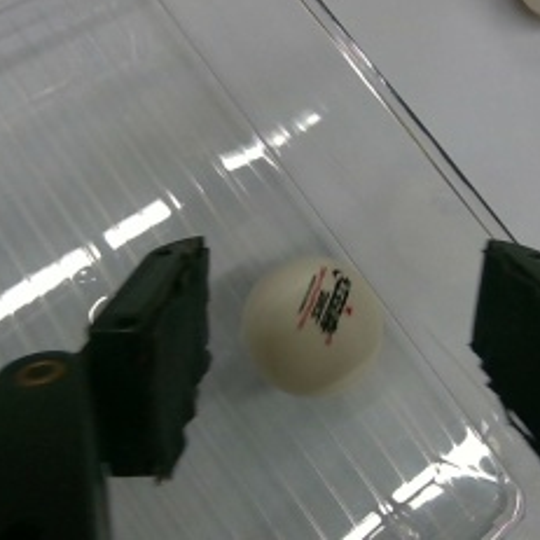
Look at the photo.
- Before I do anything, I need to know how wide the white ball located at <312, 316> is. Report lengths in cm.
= 4.1
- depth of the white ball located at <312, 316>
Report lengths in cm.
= 14.6
